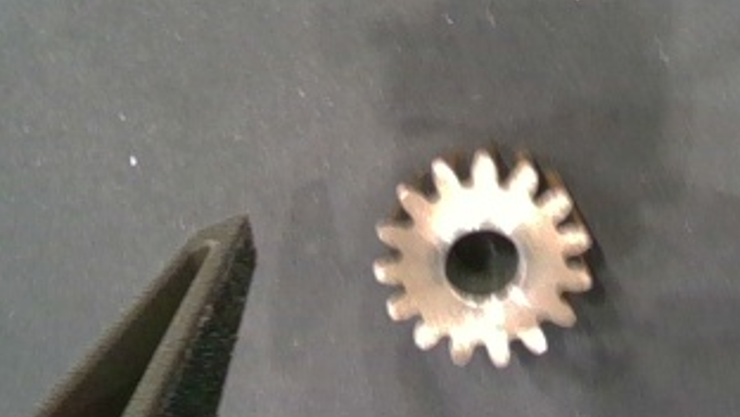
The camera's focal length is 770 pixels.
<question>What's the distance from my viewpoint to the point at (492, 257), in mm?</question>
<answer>162 millimeters</answer>
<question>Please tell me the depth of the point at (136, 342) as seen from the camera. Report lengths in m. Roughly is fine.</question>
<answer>0.10 meters</answer>
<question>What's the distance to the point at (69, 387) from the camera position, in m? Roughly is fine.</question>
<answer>0.09 meters</answer>
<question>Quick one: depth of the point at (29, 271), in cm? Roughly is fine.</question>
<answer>19 centimeters</answer>
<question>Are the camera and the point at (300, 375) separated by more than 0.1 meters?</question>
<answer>Yes</answer>
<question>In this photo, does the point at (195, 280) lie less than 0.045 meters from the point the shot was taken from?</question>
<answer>No</answer>
